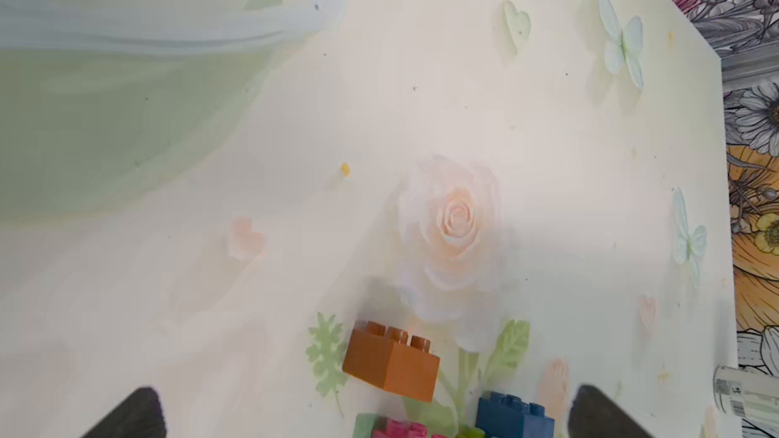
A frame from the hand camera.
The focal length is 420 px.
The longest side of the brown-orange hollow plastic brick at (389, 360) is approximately 4.4 centimeters.
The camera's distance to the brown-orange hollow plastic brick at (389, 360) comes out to 18.7 centimeters.
